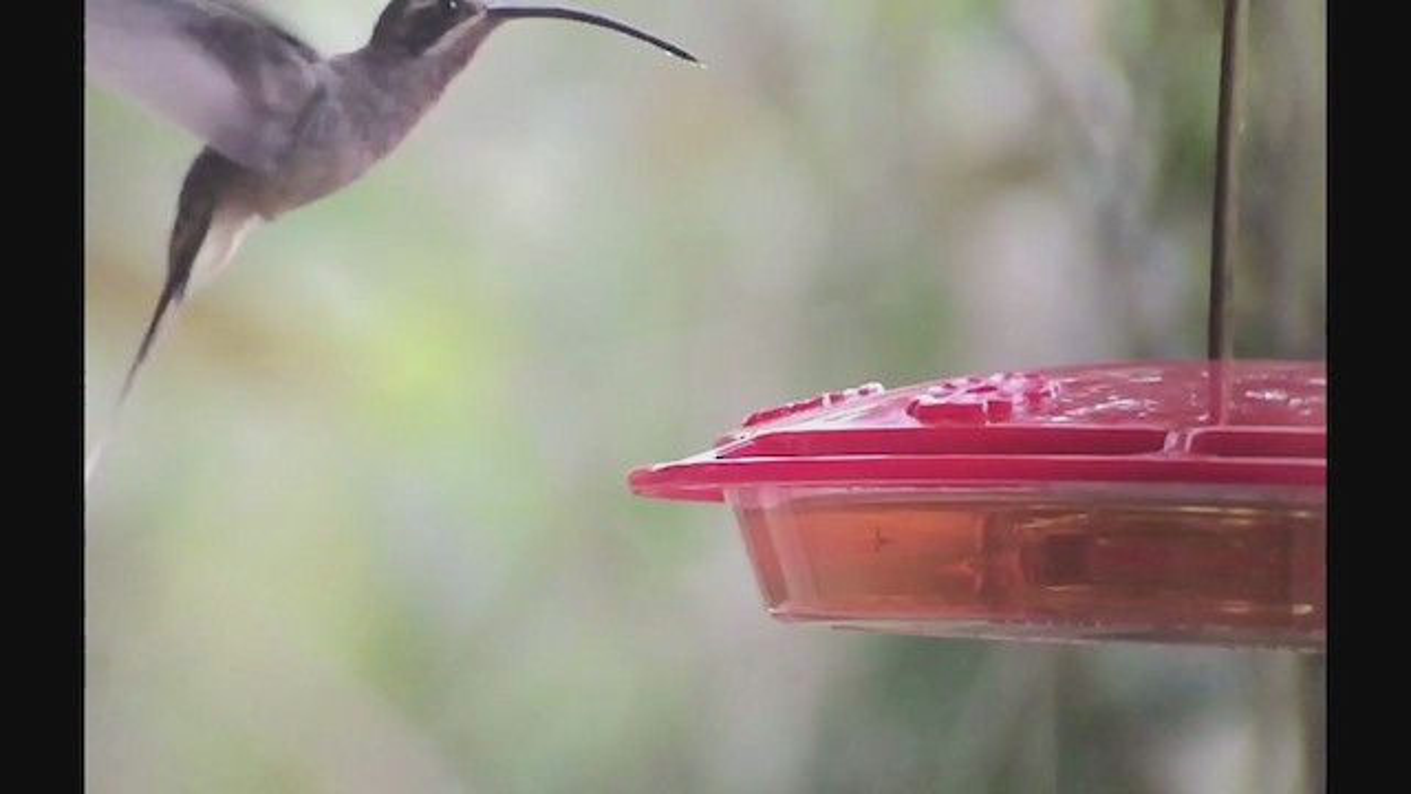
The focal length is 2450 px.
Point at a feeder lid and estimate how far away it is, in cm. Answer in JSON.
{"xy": [1032, 433], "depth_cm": 43.2}
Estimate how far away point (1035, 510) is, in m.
0.441
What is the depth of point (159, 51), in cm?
64.2
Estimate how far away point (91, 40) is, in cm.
64.6
